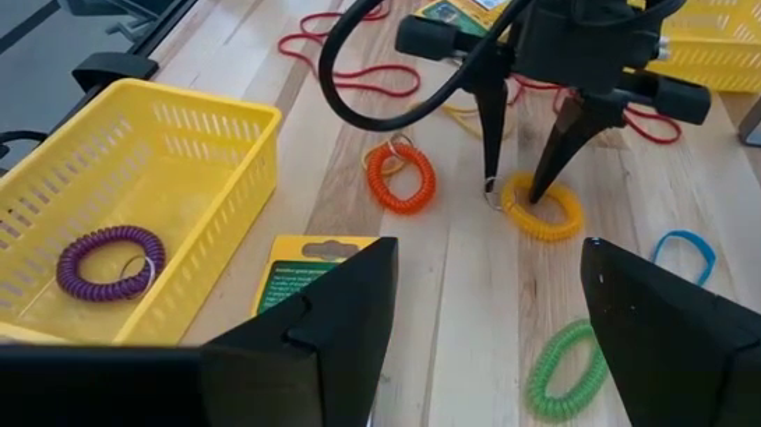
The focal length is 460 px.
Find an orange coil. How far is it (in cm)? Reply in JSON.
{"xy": [408, 205], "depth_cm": 29.4}
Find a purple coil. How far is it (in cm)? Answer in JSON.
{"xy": [129, 288], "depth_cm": 24.4}
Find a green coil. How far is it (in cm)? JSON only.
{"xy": [560, 408], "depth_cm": 22.3}
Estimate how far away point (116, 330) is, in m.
0.236
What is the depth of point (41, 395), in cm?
3.6
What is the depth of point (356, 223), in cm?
28.9
